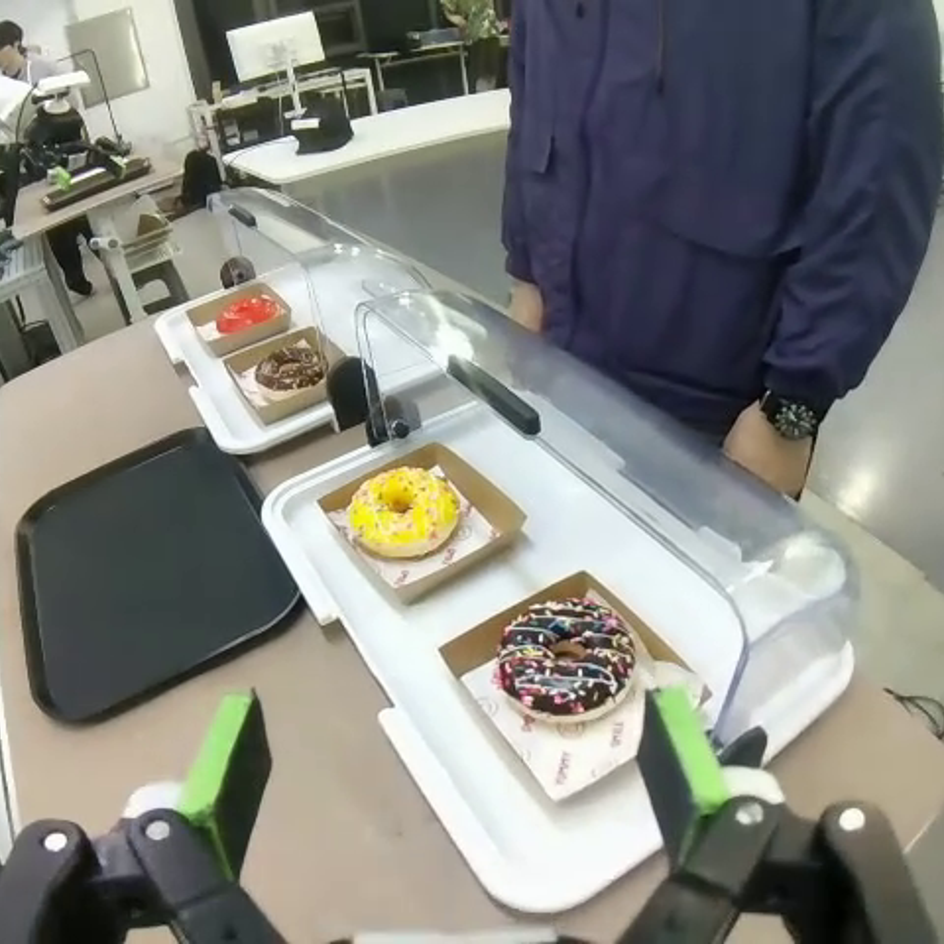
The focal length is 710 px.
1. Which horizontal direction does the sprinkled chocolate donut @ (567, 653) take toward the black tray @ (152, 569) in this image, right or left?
left
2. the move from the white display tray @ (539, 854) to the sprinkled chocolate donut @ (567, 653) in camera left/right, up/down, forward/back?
0.027m to the right, then 0.108m up, then 0.080m forward
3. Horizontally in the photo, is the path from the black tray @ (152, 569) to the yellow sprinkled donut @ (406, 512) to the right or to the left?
right
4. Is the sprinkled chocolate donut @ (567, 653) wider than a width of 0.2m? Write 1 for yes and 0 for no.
0
